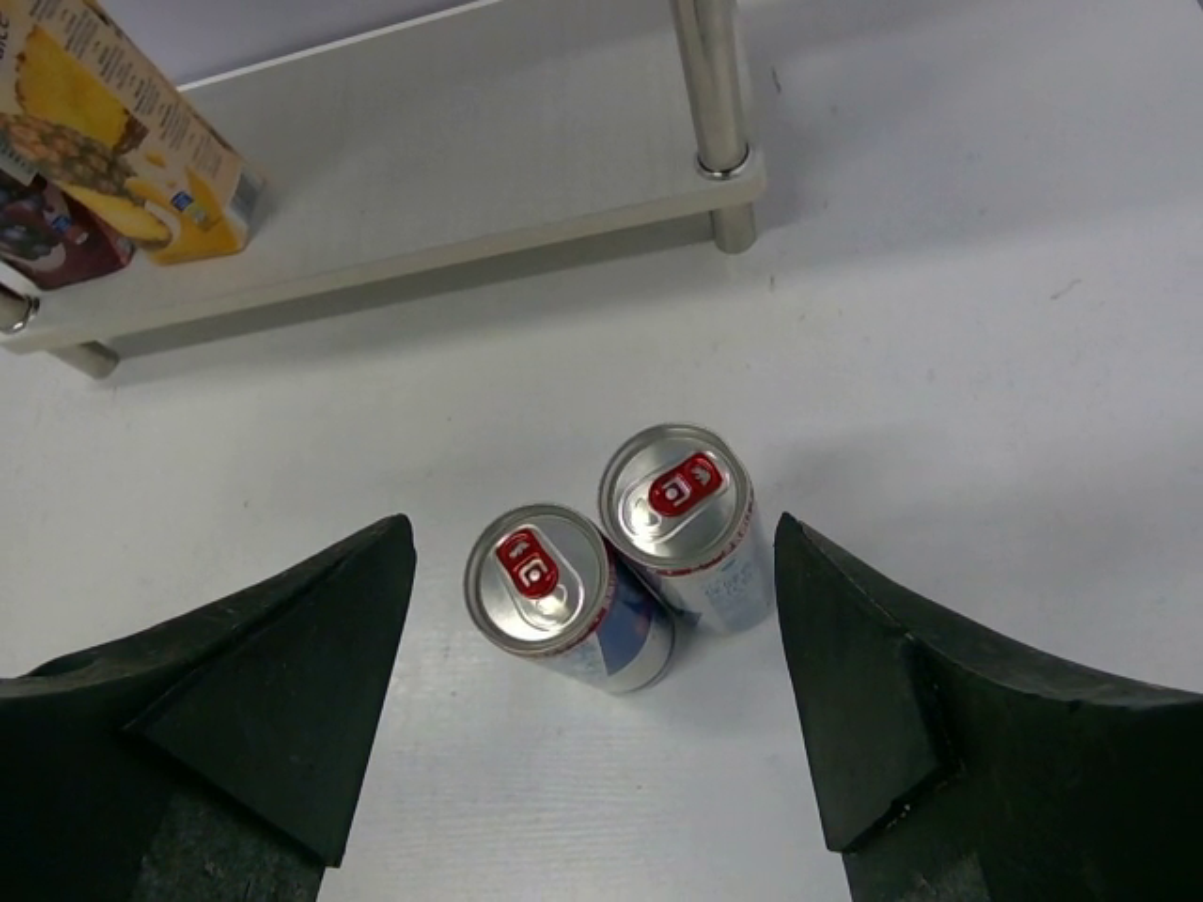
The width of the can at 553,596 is 1.8 inches.
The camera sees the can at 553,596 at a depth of 9.6 inches.
